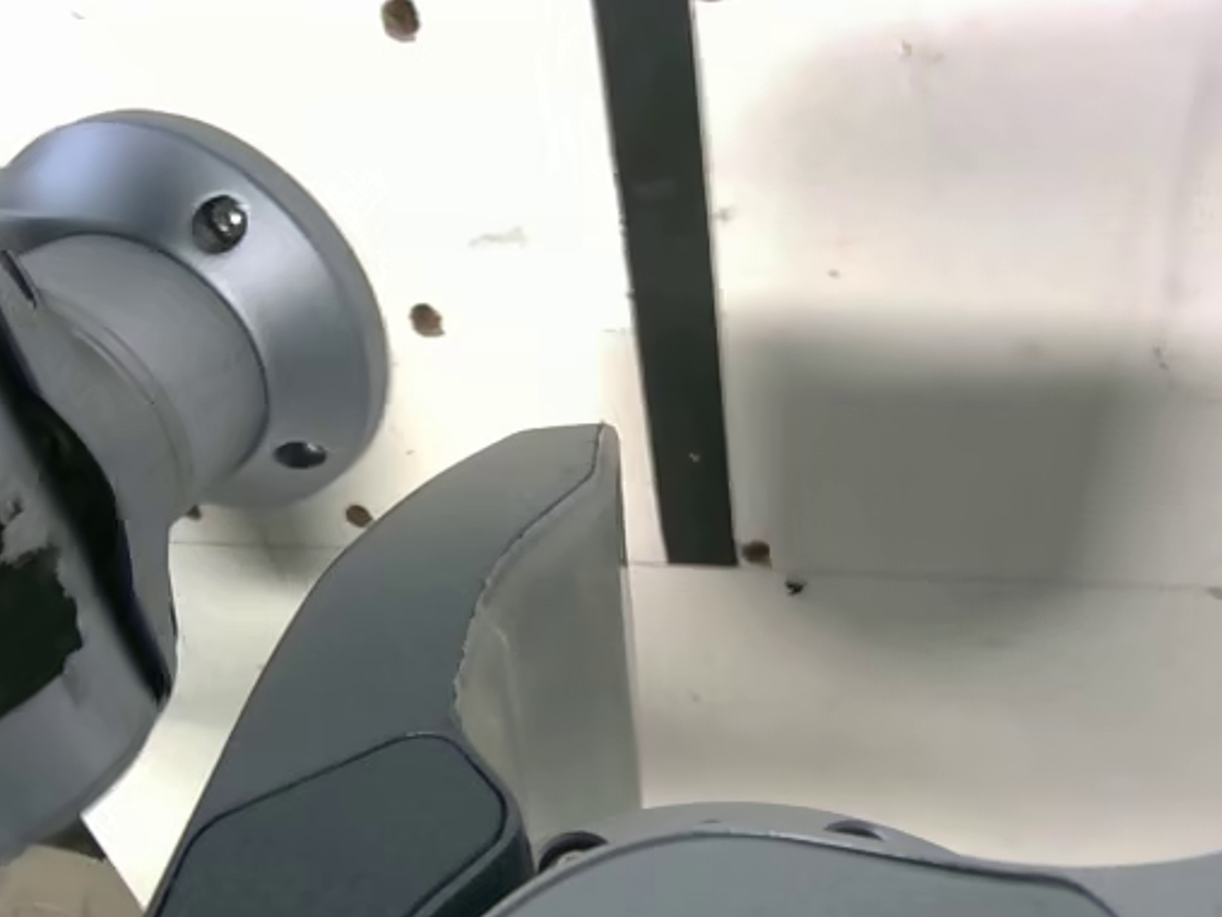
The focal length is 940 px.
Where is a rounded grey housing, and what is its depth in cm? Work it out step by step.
Position in the image: (111, 333)
Opposite edges: (116, 114), (116, 776)
Size in pixels = 776 - 114 = 662 px
Actual size ≈ 14.6 cm
Distance from the camera = focal length · actual size / size in pixels = 940 · 14.6 / 662 = 20.7 cm
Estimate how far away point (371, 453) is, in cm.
26.0
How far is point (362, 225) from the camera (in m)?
0.221
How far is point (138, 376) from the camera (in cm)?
19.0
